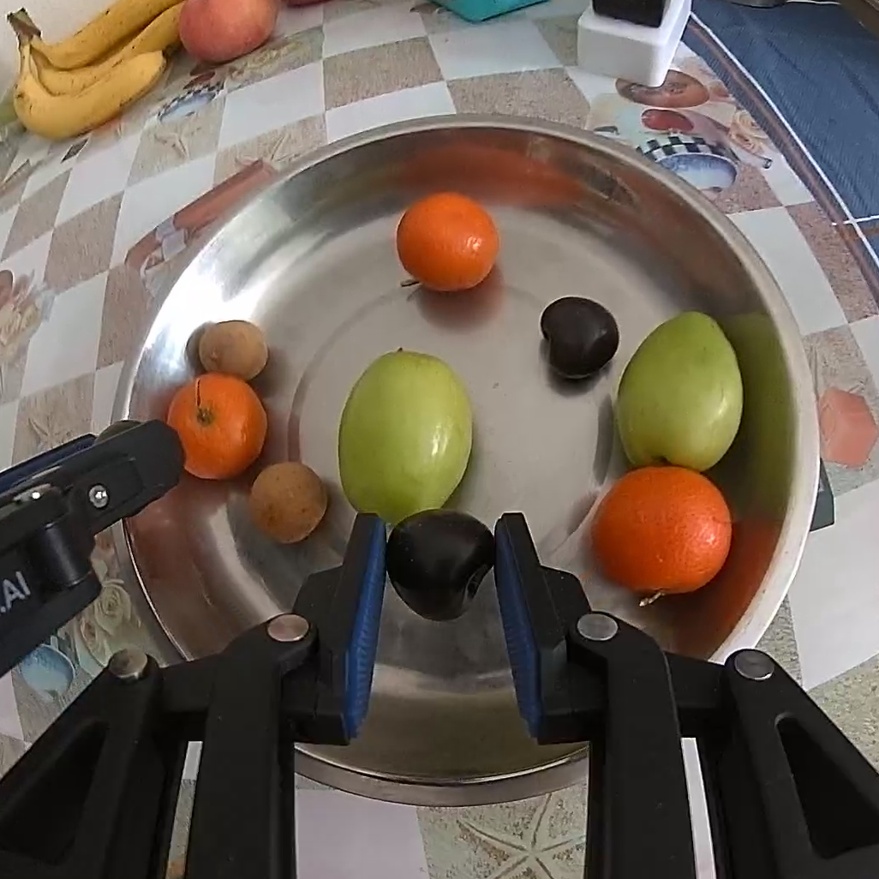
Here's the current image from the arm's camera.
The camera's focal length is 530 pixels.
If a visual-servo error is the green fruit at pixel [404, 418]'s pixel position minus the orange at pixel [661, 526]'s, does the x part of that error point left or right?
Left.
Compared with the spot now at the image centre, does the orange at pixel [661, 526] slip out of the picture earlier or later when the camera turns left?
Earlier.
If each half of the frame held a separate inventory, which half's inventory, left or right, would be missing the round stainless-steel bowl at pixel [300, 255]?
Right.
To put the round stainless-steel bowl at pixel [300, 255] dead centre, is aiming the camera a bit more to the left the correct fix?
Yes.
